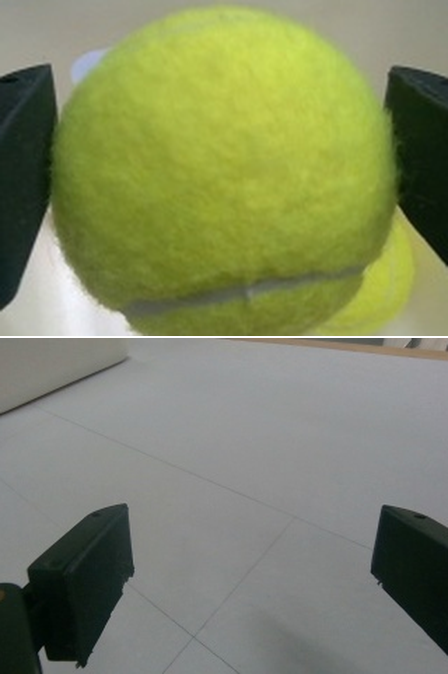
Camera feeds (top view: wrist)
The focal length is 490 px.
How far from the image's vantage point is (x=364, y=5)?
194 millimetres

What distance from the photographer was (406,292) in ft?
0.745

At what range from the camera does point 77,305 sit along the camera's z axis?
0.242m

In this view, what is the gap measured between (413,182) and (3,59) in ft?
0.456

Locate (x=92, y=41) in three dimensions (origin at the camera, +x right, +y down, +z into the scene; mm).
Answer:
(-50, -48, 180)

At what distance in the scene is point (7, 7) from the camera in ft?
0.503

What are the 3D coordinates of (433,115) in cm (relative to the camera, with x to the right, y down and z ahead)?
(3.8, -1.0, 9.1)

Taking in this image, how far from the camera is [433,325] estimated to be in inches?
9.11

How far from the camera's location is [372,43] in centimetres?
20.1

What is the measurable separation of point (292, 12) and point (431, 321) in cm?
15.3

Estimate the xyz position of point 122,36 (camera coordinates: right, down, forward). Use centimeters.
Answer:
(-3.9, -5.1, 18.3)

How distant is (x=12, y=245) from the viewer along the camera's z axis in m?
0.080

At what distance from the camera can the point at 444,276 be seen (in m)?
0.220

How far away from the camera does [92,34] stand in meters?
0.177
